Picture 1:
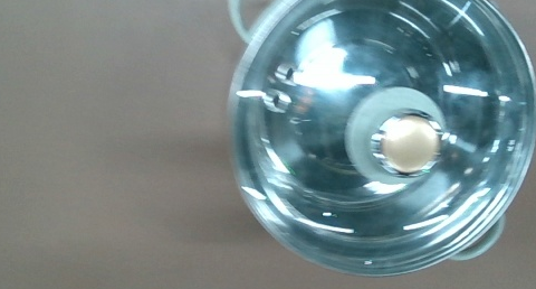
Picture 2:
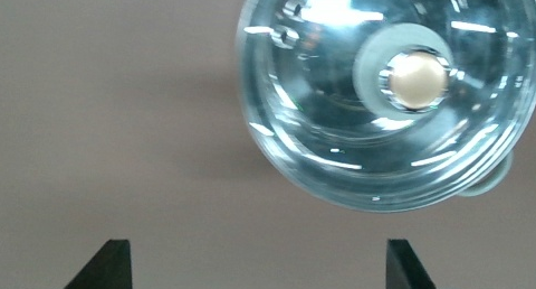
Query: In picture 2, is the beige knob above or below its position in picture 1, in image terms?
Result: above
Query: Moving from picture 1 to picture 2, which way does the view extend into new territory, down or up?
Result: down
